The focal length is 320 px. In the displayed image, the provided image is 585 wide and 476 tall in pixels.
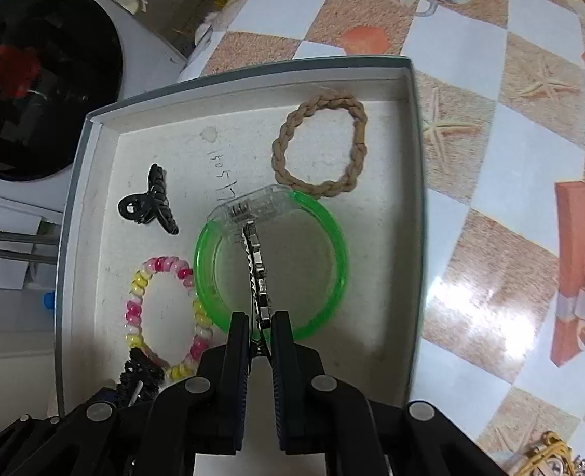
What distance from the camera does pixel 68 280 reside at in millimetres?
177

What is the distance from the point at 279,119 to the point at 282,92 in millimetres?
16

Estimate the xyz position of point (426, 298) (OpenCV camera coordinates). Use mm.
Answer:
(65, 28, 141)

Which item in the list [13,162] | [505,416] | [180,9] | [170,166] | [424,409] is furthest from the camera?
[180,9]

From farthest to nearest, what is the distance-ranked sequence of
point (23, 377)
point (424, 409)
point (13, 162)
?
point (13, 162) → point (23, 377) → point (424, 409)

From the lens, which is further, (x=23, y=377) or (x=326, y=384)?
(x=23, y=377)

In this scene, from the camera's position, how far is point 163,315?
175mm

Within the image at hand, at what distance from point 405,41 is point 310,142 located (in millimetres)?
93

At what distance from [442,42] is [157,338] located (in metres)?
0.253

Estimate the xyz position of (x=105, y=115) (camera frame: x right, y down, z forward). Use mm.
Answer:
(-126, -86, 182)

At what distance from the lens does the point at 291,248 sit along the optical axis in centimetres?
15.8

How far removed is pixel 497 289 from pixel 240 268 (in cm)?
13.0

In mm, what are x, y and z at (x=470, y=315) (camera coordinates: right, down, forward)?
(86, 36, 134)

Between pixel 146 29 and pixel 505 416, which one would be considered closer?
pixel 505 416

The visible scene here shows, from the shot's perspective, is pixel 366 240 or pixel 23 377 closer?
pixel 366 240

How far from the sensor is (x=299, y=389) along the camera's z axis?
0.079 metres

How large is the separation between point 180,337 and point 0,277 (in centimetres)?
85.2

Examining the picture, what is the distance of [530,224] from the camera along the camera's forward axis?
0.423 ft

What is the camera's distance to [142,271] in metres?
0.184

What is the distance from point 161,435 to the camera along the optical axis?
5.6 cm

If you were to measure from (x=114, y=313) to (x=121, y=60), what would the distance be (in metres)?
0.789

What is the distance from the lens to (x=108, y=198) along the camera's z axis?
0.208m

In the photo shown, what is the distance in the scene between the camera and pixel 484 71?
0.473 ft
